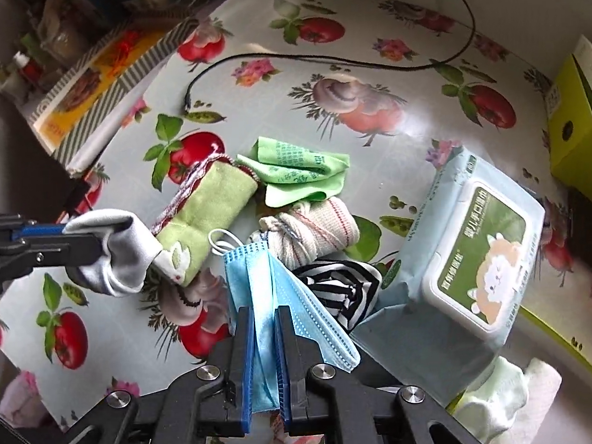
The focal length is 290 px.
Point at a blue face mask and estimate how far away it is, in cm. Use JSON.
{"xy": [259, 282], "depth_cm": 13.1}
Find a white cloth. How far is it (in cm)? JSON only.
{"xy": [132, 248], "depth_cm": 14.8}
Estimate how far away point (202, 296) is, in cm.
24.4
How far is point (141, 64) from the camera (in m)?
0.36
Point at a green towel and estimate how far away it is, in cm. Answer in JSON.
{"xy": [293, 172], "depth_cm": 23.6}
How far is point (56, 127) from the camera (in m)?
0.41
